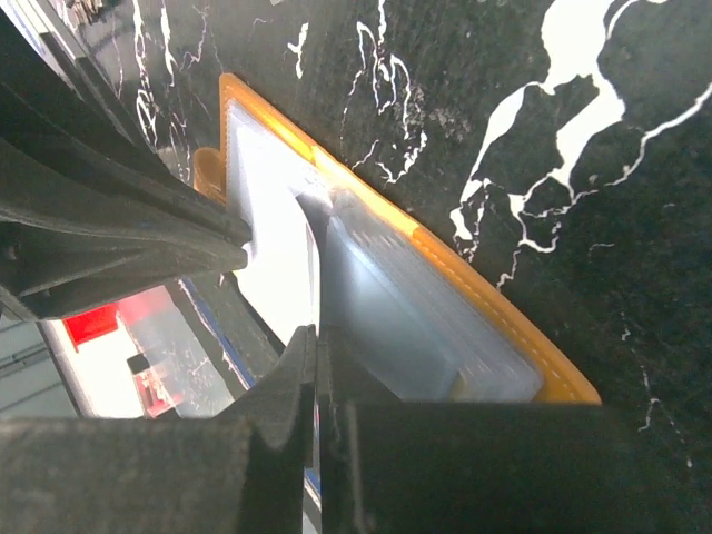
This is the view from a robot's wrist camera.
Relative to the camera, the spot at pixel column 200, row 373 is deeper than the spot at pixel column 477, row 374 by 32.3 cm.
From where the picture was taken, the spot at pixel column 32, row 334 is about 221.6 cm away.
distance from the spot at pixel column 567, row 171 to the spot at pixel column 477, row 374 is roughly 4.6 cm
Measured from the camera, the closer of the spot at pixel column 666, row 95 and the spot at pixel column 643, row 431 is the spot at pixel column 666, row 95.
